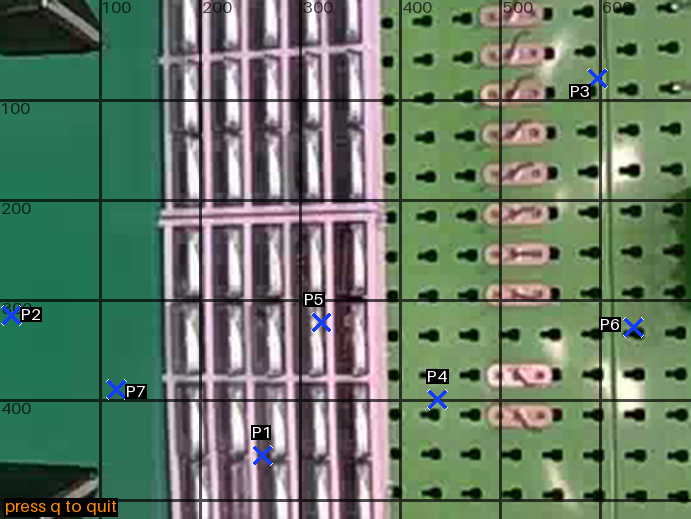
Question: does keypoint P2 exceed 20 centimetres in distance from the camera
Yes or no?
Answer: Yes

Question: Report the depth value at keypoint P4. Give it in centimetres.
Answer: 70.2

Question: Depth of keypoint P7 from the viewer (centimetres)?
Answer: 50.1

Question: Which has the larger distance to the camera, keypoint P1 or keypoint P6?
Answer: keypoint P6

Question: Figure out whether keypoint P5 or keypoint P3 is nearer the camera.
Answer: keypoint P5

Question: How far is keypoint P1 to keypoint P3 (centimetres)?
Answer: 59.4

